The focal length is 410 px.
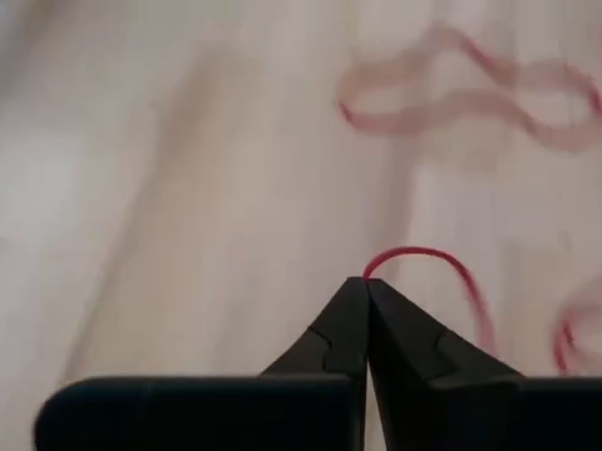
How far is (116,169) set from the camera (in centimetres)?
22.8

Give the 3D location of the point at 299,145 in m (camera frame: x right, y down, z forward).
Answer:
(-0.001, -0.042, 0.217)

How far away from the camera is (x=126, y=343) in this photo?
0.188 m

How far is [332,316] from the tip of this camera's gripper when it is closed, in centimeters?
3.0

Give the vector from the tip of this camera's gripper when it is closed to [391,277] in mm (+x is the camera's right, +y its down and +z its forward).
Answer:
(24, 4, 74)

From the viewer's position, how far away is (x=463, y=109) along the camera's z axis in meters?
0.212

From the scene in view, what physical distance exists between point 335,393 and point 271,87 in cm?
22.3

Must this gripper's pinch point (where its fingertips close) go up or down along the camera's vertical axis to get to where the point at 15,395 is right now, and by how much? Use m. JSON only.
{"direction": "down", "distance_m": 0.055}

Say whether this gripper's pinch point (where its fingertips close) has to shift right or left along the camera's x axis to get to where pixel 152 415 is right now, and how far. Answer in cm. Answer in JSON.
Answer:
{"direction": "left", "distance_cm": 3.1}

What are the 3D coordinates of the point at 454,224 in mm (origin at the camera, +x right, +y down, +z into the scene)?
(73, 0, 188)

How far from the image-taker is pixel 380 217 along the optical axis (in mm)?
195

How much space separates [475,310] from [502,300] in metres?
0.013

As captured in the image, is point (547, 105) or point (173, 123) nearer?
point (547, 105)

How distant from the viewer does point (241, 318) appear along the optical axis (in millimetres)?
185

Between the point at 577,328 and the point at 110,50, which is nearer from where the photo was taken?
the point at 577,328

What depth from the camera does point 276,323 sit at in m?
0.182

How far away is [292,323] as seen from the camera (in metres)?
0.181

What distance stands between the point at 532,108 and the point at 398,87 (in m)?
0.072

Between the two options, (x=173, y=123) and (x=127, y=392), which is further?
(x=173, y=123)

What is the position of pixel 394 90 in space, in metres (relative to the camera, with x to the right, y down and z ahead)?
(0.052, -0.075, 0.223)

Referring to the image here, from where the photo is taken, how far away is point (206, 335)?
0.605ft

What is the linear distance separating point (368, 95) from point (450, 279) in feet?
0.365

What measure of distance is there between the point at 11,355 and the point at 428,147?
0.731ft

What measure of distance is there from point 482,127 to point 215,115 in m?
0.146

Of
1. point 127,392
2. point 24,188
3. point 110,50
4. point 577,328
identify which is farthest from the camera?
point 110,50

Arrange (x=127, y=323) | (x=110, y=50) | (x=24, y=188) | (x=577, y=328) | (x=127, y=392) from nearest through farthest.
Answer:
(x=127, y=392) → (x=577, y=328) → (x=127, y=323) → (x=24, y=188) → (x=110, y=50)

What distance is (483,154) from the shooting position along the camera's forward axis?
200 millimetres
